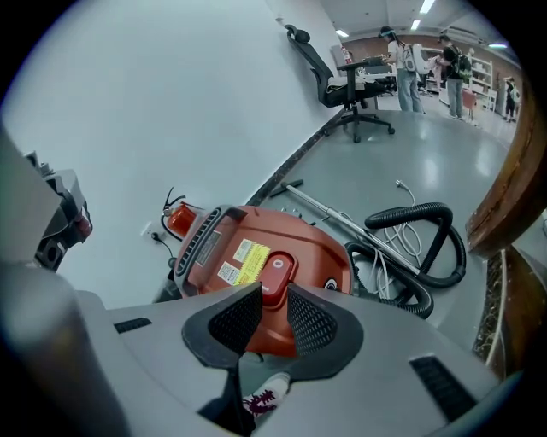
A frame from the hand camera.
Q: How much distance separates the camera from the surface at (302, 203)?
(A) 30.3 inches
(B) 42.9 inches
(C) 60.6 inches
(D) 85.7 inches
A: (A)
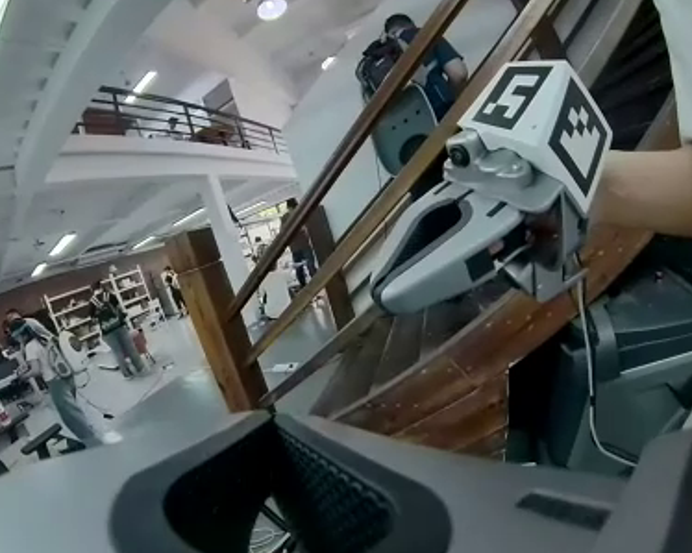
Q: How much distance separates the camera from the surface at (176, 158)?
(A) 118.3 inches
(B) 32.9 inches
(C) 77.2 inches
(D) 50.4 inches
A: (A)
